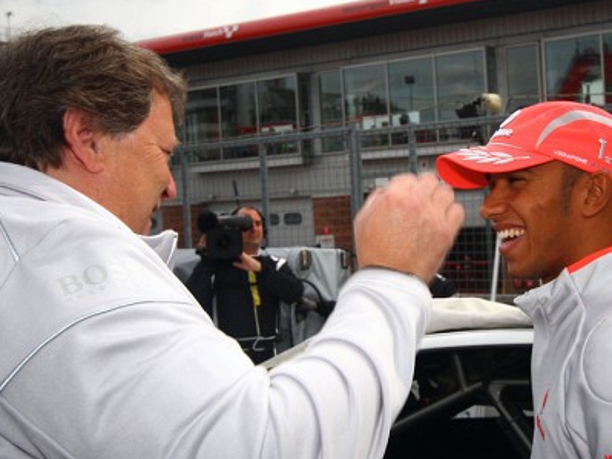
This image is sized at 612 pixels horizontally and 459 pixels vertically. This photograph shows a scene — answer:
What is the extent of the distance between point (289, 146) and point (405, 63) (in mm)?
3736

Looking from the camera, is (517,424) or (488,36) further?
(488,36)

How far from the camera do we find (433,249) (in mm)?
1221

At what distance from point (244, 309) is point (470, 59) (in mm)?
9033

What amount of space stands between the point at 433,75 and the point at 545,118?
12.0m

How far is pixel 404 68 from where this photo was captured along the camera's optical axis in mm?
13857

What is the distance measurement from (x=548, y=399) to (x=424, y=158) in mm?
7035

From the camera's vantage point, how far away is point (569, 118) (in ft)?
6.25

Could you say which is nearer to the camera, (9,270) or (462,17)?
(9,270)

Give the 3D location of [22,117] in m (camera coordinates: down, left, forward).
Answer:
(-0.20, 0.50, 1.41)

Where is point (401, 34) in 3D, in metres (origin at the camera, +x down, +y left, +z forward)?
(-3.61, -1.76, 13.91)

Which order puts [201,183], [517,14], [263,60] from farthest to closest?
[263,60], [517,14], [201,183]

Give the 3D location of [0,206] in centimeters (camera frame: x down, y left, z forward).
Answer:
(-4, 47, 123)

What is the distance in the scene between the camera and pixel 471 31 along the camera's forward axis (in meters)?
13.2

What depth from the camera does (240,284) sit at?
18.5 ft

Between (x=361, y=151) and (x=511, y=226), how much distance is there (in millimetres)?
5526

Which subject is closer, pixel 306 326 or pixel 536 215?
pixel 536 215

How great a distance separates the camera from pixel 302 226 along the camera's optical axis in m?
8.70

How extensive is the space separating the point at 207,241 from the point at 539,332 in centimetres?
348

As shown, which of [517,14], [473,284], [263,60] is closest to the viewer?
[473,284]

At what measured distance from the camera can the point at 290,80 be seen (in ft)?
50.0

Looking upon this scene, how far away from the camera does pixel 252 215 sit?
611 centimetres

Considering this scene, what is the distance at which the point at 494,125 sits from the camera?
6.68 metres
